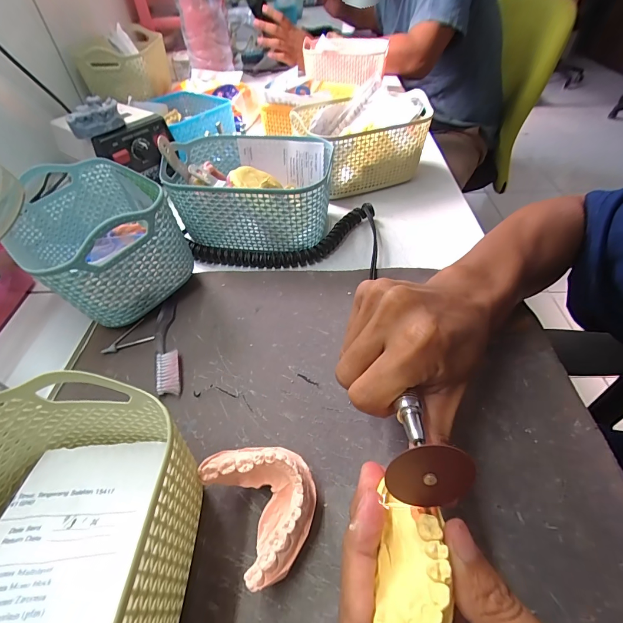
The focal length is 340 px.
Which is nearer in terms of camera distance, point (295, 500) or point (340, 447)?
point (295, 500)

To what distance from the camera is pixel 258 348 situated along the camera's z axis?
11.21 inches

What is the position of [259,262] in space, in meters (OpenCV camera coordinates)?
(-0.054, -0.051, 0.351)

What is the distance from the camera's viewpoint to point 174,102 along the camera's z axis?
1.882 ft

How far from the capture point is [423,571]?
123 mm

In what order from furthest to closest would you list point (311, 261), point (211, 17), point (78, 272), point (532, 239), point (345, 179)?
point (211, 17) > point (345, 179) > point (311, 261) > point (532, 239) > point (78, 272)

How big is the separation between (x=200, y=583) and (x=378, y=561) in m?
0.112

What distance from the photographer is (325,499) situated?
20.6 centimetres

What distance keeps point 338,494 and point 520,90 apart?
1430 millimetres

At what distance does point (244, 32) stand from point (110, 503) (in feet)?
4.332

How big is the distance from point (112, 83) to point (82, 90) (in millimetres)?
72

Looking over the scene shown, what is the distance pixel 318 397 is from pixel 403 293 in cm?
11.5

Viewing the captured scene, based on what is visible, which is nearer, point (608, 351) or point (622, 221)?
point (622, 221)

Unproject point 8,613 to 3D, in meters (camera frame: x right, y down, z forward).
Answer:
(-0.126, 0.126, 0.140)

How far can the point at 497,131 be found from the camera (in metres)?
1.109

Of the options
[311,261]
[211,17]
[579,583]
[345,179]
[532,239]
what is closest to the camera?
[579,583]

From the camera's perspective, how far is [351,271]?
34.1 centimetres

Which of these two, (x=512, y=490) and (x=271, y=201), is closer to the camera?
(x=512, y=490)

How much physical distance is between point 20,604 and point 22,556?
21mm

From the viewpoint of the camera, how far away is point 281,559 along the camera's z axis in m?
0.172

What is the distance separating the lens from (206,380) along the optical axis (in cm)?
26.5

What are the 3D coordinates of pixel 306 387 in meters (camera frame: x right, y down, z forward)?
(-0.004, 0.058, 0.258)

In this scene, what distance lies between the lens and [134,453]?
0.199 metres
